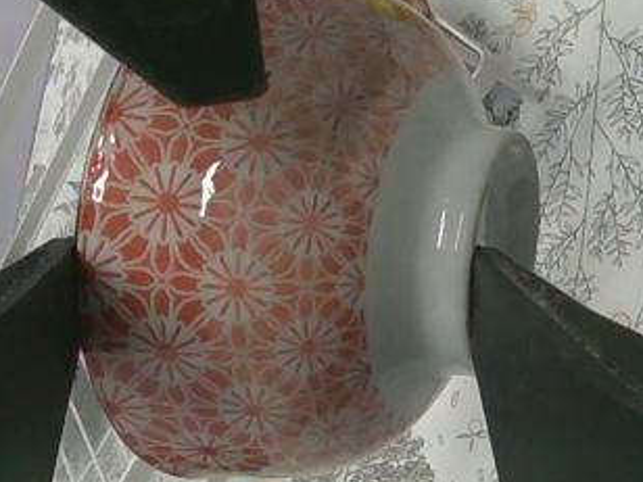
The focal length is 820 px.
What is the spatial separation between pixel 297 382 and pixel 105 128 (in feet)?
0.175

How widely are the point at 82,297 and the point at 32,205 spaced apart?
0.568m

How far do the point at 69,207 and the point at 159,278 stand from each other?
1.724ft

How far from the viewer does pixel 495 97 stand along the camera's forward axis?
1.247 ft

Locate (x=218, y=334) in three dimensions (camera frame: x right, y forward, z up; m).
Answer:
(-0.017, 0.135, -0.015)

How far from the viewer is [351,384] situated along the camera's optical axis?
14.1 centimetres

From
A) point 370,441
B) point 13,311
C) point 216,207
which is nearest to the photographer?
point 13,311

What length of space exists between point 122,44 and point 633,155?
0.279m

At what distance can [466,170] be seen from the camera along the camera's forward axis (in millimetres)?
143

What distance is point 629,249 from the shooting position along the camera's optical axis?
33.1 centimetres

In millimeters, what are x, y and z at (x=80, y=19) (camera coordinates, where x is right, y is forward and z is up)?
(-29, 97, 27)

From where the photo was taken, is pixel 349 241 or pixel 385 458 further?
pixel 385 458

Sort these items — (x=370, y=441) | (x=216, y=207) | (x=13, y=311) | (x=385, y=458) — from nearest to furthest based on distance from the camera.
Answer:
(x=13, y=311)
(x=216, y=207)
(x=370, y=441)
(x=385, y=458)

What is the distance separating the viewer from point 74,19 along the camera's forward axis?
9.7cm

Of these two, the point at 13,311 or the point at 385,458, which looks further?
the point at 385,458

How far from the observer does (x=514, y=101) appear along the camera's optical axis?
37.3 centimetres

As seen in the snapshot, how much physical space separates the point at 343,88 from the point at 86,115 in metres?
0.522

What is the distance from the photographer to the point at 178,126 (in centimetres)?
13.2

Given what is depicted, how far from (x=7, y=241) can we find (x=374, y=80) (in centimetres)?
64.2

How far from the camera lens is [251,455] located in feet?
0.481

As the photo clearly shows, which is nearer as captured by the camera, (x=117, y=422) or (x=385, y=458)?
(x=117, y=422)

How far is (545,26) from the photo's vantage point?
36.7 centimetres

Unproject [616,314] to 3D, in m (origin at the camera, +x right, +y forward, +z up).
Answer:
(0.116, 0.332, -0.028)
